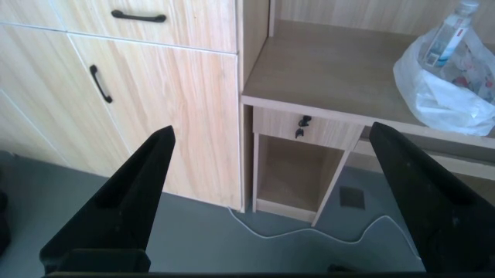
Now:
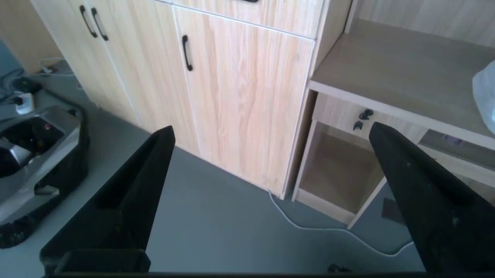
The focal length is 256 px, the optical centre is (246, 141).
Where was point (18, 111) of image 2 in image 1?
out of view
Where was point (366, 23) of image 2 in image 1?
[288, 23]
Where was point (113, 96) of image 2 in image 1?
[27, 140]
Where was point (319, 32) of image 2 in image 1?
[239, 44]
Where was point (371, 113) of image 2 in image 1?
[309, 119]
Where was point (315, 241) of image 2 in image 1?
[283, 247]
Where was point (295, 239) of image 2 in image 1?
[264, 251]
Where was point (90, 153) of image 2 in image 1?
[12, 211]
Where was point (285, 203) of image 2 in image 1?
[247, 215]
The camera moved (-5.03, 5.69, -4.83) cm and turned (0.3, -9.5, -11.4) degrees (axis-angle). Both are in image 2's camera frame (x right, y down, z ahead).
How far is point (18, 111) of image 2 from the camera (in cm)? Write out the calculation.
Same point in image 1: out of view, so can't triangulate
Estimated depth ≈ 129.0 cm
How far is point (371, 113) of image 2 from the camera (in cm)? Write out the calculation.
Same point in image 1: (309, 119)
Lens distortion: small
With the camera's turn undone = (309, 119) rotated by (-0.3, 9.5, 11.4) degrees = (359, 137)
Disparity in y = 137 - 113 = 24 px
Pixels from centre = 137 - 141 = -4 px
Depth = (focal length · move down - pixels from centre · move ahead) / disparity = (256 · 5.69 - (-4) · (-4.83)) / 24 = (1456.64 - 19.32) / 24 = 1437.32 / 24 = 59.9 cm
